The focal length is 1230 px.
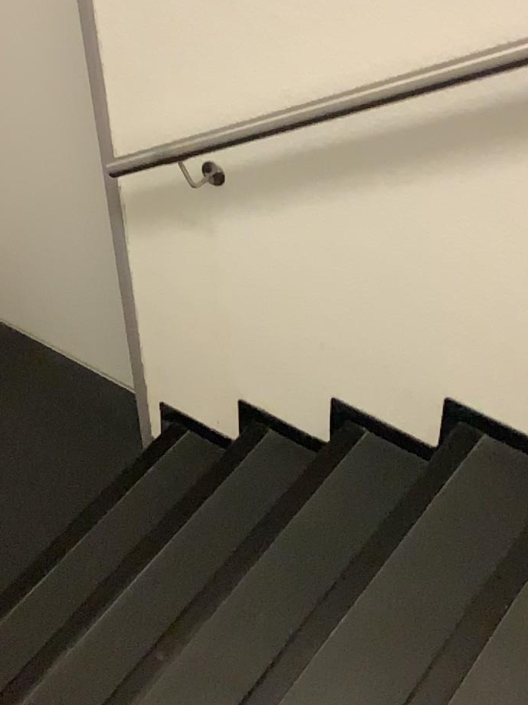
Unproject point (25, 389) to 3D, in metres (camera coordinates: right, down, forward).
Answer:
(-0.70, 0.11, 3.57)

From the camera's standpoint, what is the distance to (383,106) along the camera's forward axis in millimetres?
2145

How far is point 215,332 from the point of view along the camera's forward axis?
288cm

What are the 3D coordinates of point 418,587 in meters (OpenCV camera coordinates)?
(0.28, 0.43, 2.27)

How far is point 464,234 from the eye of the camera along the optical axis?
223cm

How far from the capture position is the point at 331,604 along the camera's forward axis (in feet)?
7.61

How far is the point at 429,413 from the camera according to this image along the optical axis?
8.49 ft

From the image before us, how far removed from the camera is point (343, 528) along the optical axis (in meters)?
2.52

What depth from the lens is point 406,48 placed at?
6.71ft

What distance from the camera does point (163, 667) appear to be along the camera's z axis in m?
2.37

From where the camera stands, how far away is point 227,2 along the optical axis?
7.31ft

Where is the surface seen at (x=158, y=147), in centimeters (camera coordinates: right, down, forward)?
(-22, -43, 258)
